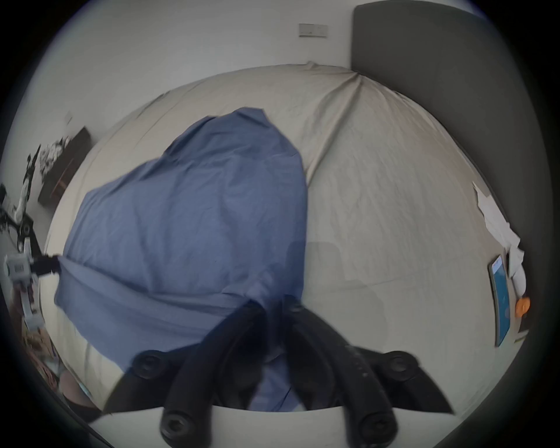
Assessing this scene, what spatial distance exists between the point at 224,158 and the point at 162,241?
0.483 feet

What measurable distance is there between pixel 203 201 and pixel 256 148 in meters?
0.113

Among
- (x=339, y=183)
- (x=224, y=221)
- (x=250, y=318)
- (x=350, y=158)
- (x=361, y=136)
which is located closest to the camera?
(x=250, y=318)

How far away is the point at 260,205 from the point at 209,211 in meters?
0.063

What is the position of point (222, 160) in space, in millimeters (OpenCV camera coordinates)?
(-87, -97, 228)

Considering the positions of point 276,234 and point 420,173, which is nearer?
point 276,234

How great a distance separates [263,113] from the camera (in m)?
0.271

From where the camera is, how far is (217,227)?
0.174 meters

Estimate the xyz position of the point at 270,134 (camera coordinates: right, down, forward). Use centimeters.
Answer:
(-1.6, -14.7, 24.6)

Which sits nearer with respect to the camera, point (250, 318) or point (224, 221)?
point (250, 318)

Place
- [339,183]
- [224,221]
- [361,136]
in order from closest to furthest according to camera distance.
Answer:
[224,221] → [339,183] → [361,136]

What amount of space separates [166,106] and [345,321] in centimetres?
93.4

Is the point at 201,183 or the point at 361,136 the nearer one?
the point at 201,183

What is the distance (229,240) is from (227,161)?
0.128 meters

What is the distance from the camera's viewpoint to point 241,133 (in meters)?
0.247

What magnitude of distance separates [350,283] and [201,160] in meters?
0.266

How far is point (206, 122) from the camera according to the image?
23.7cm

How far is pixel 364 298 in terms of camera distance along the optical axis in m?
0.134

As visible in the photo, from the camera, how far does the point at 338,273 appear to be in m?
0.149

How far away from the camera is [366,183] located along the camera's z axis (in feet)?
0.650

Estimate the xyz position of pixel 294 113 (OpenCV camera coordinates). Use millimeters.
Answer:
(30, -239, 304)

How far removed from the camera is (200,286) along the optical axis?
14.5 centimetres

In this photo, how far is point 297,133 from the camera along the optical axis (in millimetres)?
260
